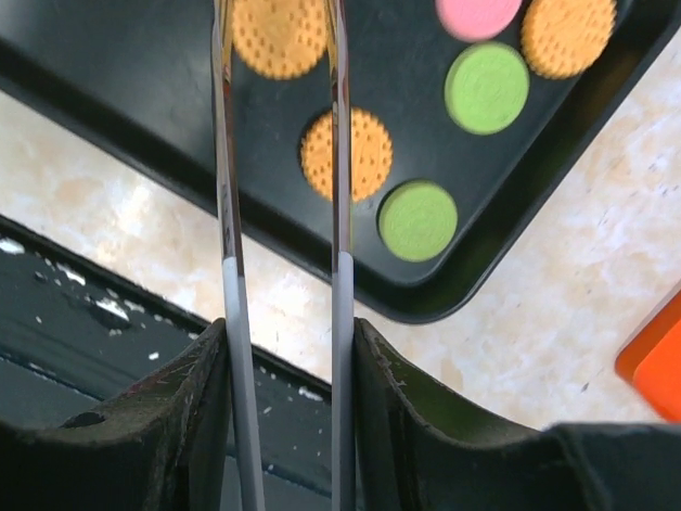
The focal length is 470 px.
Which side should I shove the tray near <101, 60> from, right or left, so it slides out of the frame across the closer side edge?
right

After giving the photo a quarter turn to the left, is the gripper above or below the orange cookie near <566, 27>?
below

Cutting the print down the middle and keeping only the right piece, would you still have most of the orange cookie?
yes

